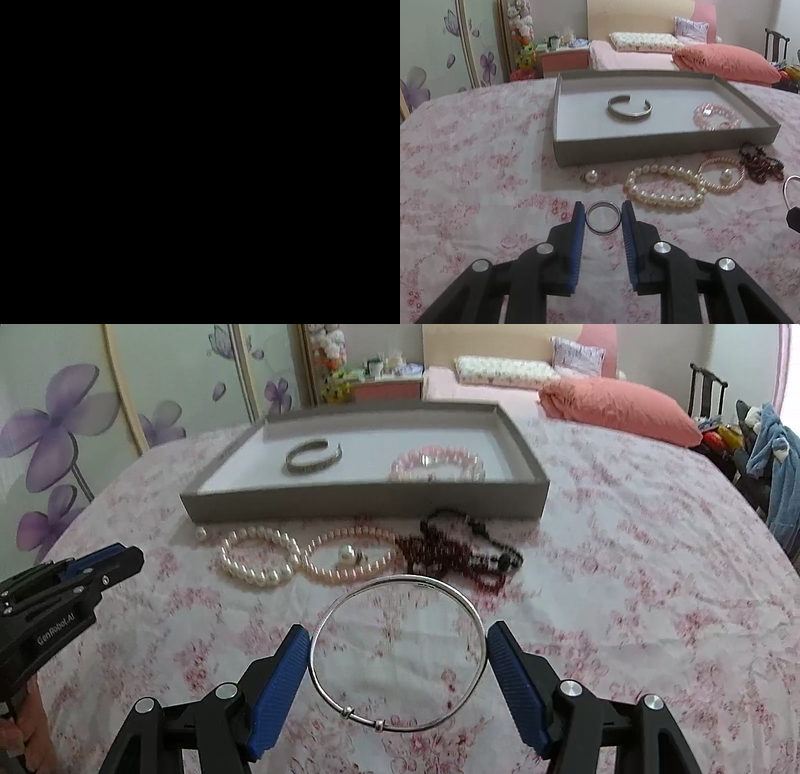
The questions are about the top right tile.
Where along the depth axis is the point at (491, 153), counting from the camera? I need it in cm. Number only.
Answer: 25
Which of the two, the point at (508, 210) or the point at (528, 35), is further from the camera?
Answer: point at (528, 35)
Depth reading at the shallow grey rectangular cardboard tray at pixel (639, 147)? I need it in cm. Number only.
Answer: 22
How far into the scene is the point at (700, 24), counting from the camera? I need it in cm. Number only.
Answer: 180
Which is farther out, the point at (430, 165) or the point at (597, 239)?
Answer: point at (430, 165)
